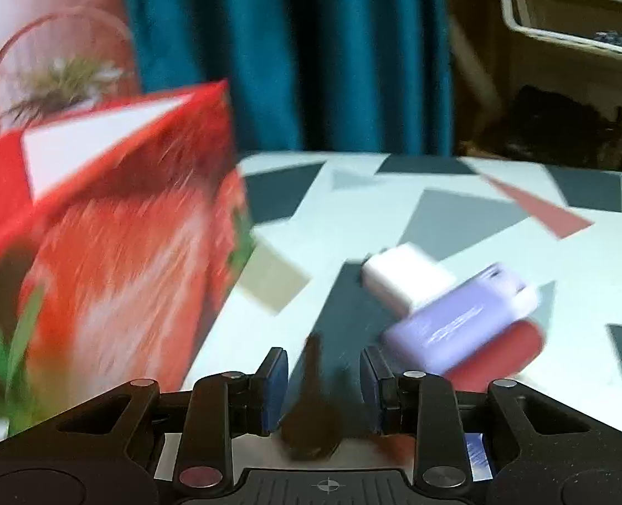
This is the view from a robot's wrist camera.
white block (x, y): column 407, row 278
